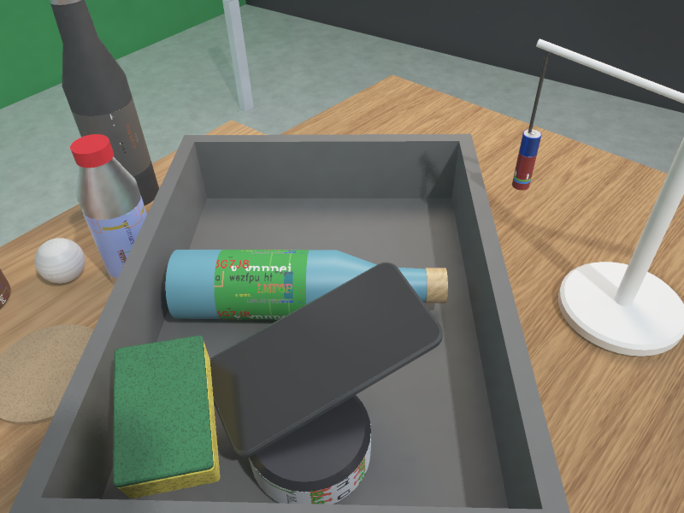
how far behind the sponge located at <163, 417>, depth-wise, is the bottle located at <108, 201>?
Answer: Roughly 12.7 centimetres
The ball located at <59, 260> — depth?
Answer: Roughly 51.6 centimetres
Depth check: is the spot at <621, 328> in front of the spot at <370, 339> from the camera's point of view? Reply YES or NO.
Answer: NO
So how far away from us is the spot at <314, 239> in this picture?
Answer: Roughly 57.7 centimetres
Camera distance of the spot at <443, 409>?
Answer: Roughly 42.8 centimetres
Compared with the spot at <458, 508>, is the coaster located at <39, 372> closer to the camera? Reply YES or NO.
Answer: NO
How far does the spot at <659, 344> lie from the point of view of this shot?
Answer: Roughly 45.9 centimetres
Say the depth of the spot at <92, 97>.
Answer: Roughly 53.7 centimetres
